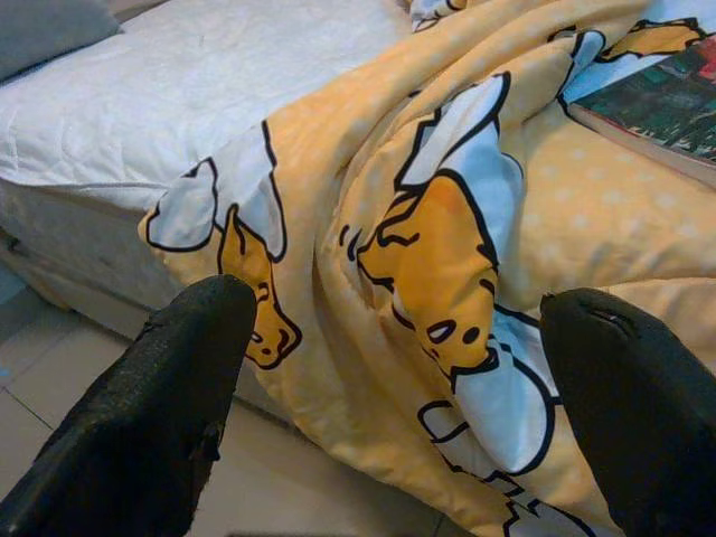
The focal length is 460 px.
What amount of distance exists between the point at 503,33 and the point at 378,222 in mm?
193

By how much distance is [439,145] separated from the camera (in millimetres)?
330

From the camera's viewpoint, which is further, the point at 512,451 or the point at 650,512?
the point at 512,451

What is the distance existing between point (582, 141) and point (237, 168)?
31.1cm

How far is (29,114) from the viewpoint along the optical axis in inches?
30.10

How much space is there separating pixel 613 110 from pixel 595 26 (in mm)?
98

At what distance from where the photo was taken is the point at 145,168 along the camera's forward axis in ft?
1.834

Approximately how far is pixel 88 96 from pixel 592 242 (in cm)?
80.0

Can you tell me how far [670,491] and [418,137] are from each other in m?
0.330

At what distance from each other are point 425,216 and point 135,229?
455mm

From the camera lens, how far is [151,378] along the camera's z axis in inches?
2.47

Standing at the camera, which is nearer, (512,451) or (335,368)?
(512,451)

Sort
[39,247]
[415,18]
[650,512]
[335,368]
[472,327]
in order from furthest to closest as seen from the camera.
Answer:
[39,247] → [415,18] → [335,368] → [472,327] → [650,512]

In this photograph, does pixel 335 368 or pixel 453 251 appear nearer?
pixel 453 251

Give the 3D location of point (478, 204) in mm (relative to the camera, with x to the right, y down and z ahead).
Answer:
(79, -45, 303)

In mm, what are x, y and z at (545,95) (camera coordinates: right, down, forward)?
(146, -139, 357)

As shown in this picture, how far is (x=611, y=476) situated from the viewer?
78mm

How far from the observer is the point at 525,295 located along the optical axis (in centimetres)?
31.9

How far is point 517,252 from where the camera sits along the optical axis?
0.316 meters

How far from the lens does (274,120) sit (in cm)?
46.4

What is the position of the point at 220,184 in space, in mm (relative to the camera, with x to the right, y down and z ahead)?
(-140, -88, 458)

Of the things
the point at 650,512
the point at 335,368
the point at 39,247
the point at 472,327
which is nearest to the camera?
the point at 650,512

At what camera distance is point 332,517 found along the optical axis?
75.4cm
